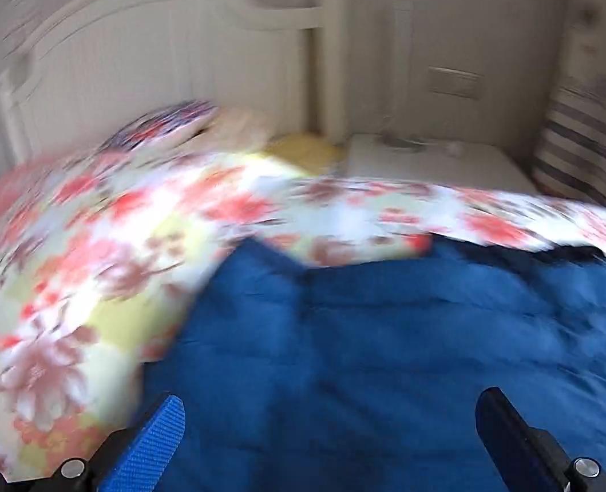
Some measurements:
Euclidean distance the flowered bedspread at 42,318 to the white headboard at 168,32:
109 cm
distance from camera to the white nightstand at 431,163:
88 cm
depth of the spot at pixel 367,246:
34 cm
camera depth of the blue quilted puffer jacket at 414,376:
16 cm
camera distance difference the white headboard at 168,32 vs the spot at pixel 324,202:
54 cm
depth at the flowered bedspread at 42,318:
22 cm
